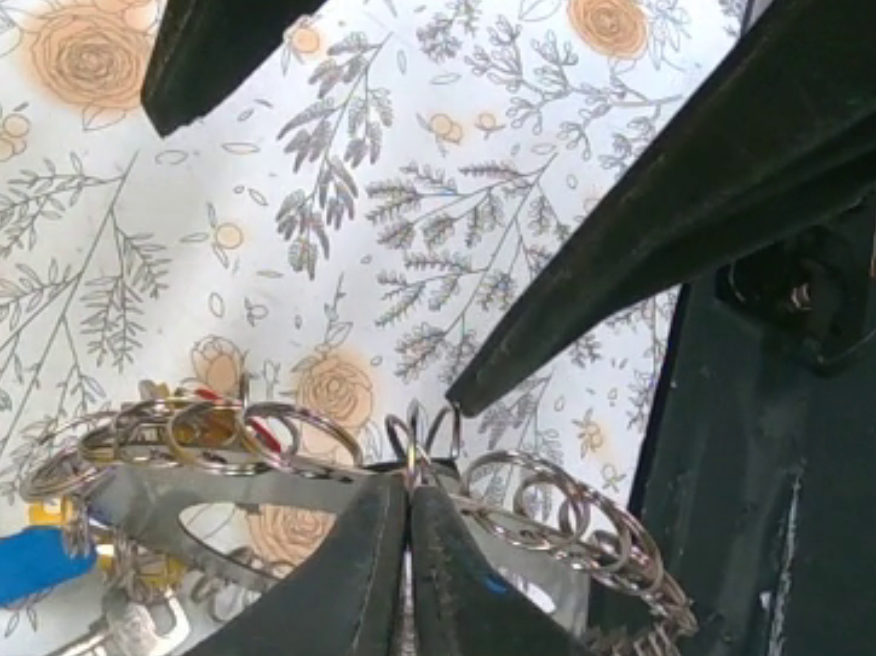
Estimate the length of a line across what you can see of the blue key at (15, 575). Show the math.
Real size ≈ 1.7 cm
Edge pixels: (2, 541), (24, 597)
Apparent size = √((24 - 2)² + (597 - 541)²) = 60 px
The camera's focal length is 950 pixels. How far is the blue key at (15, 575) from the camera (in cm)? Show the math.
Depth = focal length × real size / apparent size = 950 × 1.7 / 60 = 26.9 cm
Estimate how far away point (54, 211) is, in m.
0.302
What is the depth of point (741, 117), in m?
0.109
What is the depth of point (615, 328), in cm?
36.6
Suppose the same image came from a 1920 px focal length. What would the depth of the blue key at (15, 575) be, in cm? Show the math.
Depth = focal length × real size / apparent size = 1920 × 1.7 / 60 = 54.4 cm
